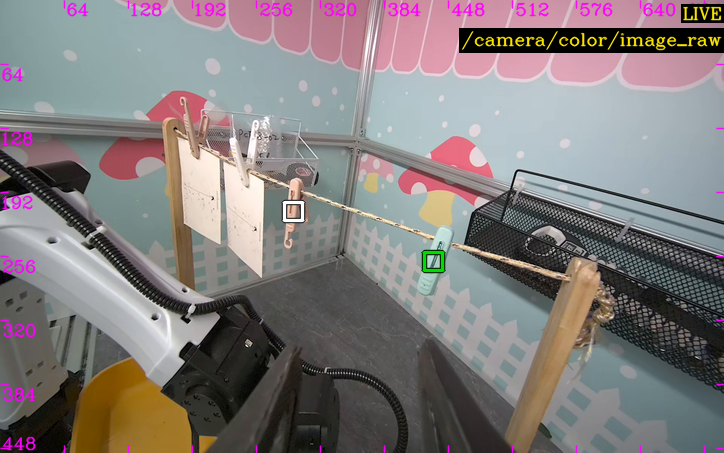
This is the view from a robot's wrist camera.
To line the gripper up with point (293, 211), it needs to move 75 millimeters left.
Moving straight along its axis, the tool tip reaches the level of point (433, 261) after 120 millimeters.
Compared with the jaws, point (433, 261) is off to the right.
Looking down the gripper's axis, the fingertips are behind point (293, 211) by 204 millimeters.
